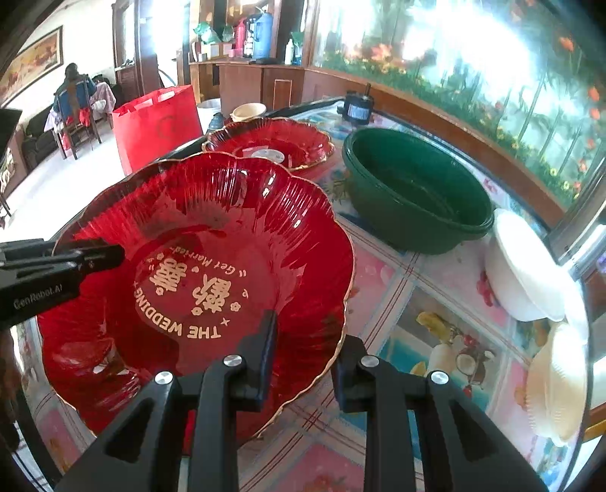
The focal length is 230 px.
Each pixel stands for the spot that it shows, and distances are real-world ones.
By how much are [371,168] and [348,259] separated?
20.9 centimetres

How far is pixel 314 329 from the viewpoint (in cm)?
11.9

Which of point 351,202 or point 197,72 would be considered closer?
point 351,202

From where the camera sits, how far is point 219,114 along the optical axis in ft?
4.318

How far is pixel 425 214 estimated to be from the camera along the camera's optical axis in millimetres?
170

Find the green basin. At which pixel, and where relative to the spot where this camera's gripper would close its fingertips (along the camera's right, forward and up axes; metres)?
(417, 189), offset (0.165, 0.166, 0.131)

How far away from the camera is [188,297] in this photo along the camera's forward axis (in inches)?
6.24

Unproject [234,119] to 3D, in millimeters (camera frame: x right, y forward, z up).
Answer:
(-289, 859, 593)

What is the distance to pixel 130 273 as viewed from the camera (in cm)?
15.2

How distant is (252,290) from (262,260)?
1.02 inches

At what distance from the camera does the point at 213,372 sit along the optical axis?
6.8 cm

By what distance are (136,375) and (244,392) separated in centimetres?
11.0

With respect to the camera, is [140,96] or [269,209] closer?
[269,209]

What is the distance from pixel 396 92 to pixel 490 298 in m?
1.134

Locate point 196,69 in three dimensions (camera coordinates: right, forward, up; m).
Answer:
(-0.858, 1.306, 1.525)

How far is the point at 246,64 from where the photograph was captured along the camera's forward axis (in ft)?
3.328

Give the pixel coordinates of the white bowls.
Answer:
[527, 273]

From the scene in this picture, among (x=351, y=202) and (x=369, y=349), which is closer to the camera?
(x=369, y=349)

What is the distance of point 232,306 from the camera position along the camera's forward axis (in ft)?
0.518
